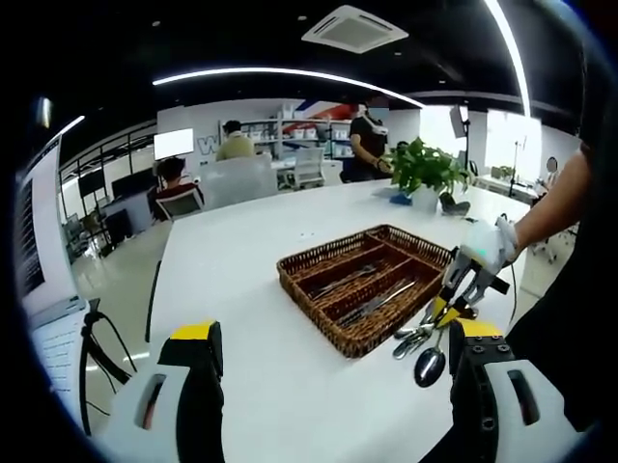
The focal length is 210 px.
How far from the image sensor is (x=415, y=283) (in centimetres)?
41.3

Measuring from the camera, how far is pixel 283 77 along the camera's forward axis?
3.516 metres

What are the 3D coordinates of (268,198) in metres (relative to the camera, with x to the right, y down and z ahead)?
(-0.334, -0.219, 1.102)

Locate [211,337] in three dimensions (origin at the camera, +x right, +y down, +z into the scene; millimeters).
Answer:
(-61, 52, 84)

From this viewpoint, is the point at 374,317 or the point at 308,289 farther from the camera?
the point at 308,289

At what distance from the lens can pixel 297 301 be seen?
0.363 meters

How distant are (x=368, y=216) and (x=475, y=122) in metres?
5.439

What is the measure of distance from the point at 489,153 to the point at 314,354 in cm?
568.9

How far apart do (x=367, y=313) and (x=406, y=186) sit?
0.694 metres

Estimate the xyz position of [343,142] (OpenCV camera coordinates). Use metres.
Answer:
(0.369, -2.344, 4.661)

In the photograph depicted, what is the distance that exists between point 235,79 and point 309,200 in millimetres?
4328

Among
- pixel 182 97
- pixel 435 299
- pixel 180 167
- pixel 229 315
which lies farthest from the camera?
pixel 182 97

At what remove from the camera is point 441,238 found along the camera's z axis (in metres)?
0.614

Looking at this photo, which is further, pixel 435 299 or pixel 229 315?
pixel 229 315

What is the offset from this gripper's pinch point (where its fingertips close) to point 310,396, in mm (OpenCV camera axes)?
(-22, 165, 88)

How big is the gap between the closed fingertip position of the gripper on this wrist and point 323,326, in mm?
198

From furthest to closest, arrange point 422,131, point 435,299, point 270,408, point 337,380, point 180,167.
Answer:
1. point 422,131
2. point 180,167
3. point 435,299
4. point 337,380
5. point 270,408

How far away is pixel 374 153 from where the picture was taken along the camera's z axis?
1.657 metres

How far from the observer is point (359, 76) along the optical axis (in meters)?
3.609

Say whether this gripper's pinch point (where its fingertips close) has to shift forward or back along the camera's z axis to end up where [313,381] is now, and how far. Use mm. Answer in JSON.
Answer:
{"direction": "forward", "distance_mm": 110}

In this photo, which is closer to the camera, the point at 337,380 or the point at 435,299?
the point at 337,380

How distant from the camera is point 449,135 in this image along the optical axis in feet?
13.461

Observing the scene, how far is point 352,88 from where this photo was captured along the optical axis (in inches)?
172.50

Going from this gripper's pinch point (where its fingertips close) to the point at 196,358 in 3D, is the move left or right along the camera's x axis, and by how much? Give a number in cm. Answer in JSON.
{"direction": "left", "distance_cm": 5.5}

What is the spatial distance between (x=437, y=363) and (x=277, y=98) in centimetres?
555.6

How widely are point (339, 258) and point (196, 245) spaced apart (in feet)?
1.611

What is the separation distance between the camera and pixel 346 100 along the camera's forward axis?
473.9 cm
